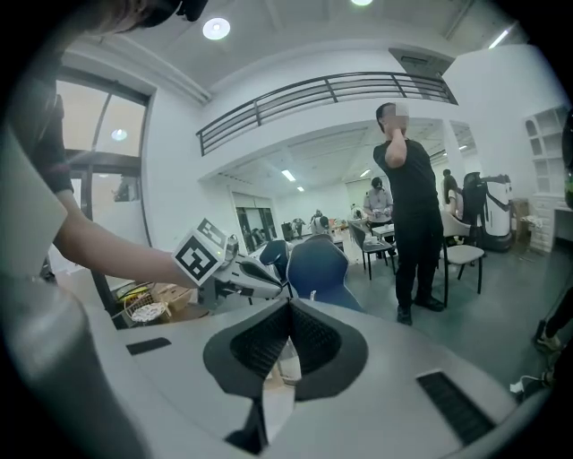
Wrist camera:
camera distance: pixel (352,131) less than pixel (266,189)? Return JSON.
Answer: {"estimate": true}
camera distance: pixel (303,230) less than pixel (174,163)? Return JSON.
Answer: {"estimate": false}
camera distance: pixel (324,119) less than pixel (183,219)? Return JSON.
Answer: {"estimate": true}
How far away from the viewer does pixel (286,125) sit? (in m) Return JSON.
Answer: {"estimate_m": 2.20}
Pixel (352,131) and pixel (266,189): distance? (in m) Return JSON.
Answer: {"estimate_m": 4.28}
